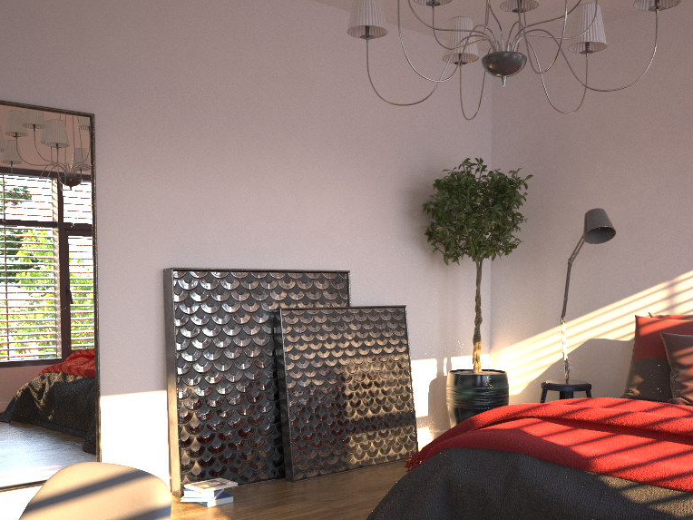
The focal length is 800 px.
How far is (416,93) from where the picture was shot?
573 centimetres

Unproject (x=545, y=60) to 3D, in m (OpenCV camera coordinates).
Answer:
(1.44, -1.43, 5.86)

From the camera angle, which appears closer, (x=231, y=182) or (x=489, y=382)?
(x=231, y=182)

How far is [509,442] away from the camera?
3224 mm

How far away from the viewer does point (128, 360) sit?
4.31 metres

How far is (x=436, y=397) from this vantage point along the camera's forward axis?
5.79 m

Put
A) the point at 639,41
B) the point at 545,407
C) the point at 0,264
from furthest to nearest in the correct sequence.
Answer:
the point at 639,41, the point at 0,264, the point at 545,407

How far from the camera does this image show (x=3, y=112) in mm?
3959

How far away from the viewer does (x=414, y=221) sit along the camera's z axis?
5.69 metres

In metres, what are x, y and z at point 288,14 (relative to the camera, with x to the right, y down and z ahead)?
(-0.34, -1.48, 5.05)

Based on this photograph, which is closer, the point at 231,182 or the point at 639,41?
the point at 231,182

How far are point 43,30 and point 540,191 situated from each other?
11.2 feet

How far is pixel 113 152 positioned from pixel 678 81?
342 centimetres

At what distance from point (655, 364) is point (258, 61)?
9.44 ft

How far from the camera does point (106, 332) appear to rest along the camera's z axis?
4.24 meters

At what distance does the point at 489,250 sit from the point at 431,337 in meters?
0.80

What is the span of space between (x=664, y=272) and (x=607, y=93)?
129cm

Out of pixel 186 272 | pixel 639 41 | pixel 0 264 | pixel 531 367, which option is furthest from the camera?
pixel 531 367

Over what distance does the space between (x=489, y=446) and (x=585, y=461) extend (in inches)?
18.7

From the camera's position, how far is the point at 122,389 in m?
4.28

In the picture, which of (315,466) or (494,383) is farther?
(494,383)

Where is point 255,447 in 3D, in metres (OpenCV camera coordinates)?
(-0.53, 1.09, 4.62)

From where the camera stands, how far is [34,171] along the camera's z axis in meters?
4.04
